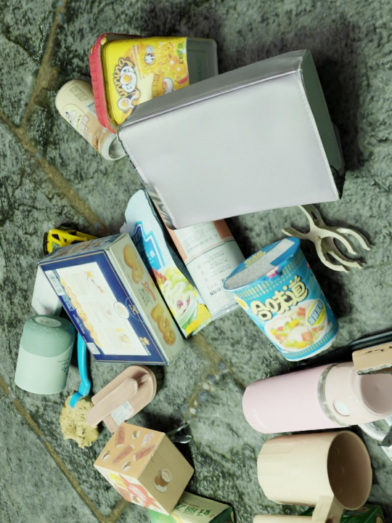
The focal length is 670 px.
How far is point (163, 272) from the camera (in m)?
0.860
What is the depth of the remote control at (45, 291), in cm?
107.0
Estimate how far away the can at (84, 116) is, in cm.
89.6
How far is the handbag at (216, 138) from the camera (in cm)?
69.2
